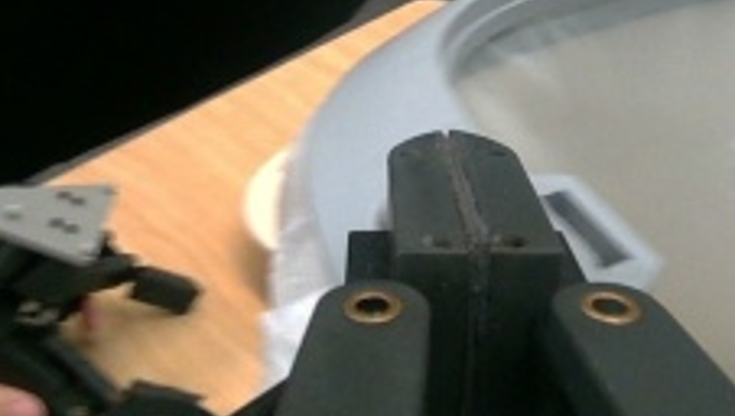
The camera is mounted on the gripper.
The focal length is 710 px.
What depth does the camera see the spot at 645,349 at, in inches?
Answer:
2.6 inches
What depth does the camera see the spot at 245,203 at, in inches?
Answer:
20.2 inches
What depth does the camera see the spot at 486,232 at, in inches?
Answer:
3.3 inches
What depth does the camera see the spot at 365,43 at, in inches?
Answer:
26.6 inches
